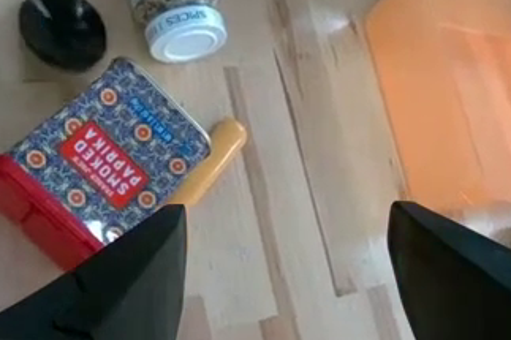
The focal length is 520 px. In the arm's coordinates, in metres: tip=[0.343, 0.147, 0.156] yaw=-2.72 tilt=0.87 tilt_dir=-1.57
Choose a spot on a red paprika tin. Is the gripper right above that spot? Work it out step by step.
Red paprika tin: at (86, 177)
Going straight down, the gripper lands at: (118, 309)
Gap right in the image ≈ -0.029 m
Gap up in the image ≈ 0.048 m
Image right, in the arm's axes = (cos(yaw), sin(yaw)) = (cos(-2.72), sin(-2.72)) = (-0.912, -0.409)
Image up, in the arm's axes = (-sin(yaw), cos(yaw)) = (0.409, -0.912)
Move = gap right × image right + gap up × image up = -0.029 × (-0.912, -0.409) + 0.048 × (0.409, -0.912) = (0.046, -0.032) m
Target = tip + move = (0.343, 0.147) + (0.046, -0.032) = (0.389, 0.115) m
Length of the move = √(0.046² + (-0.032)²) = 0.056 m
Lined up (within 0.02 m)? 0.056 ≥ 0.02, so no
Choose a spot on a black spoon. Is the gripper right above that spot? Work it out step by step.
Black spoon: at (60, 22)
Going straight down, the gripper lands at: (118, 309)
Gap right in the image ≈ -0.049 m
Gap up in the image ≈ 0.133 m
Image right, in the arm's axes = (cos(yaw), sin(yaw)) = (cos(-2.72), sin(-2.72)) = (-0.912, -0.409)
Image up, in the arm's axes = (-sin(yaw), cos(yaw)) = (0.409, -0.912)
Move = gap right × image right + gap up × image up = -0.049 × (-0.912, -0.409) + 0.133 × (0.409, -0.912) = (0.099, -0.101) m
Target = tip + move = (0.343, 0.147) + (0.099, -0.101) = (0.442, 0.046) m
Length of the move = √(0.099² + (-0.101)²) = 0.141 m
Lined up (within 0.02 m)? 0.141 ≥ 0.02, so no
